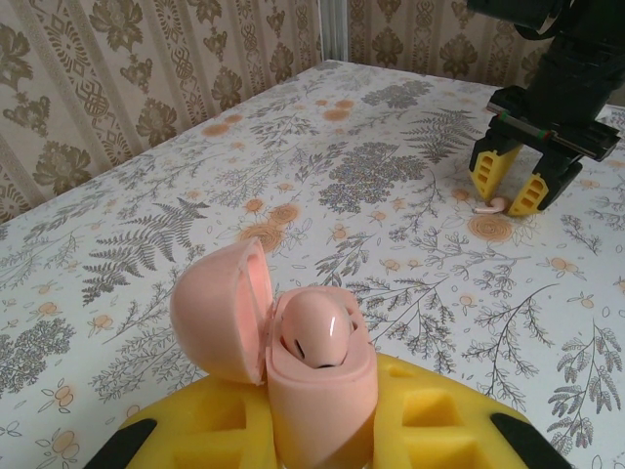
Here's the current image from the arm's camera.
Prompt: distance camera the lid at <217, 313>
[cm] Tell me briefly.
Response: Roughly 6.1 centimeters.

Prompt: distance camera the pink charging case at <317, 401>
[cm] Tell me briefly.
Response: Roughly 6.0 centimeters.

Prompt: distance camera the spot at <216, 156>
[cm] Tell me briefly.
Response: Roughly 50.6 centimeters.

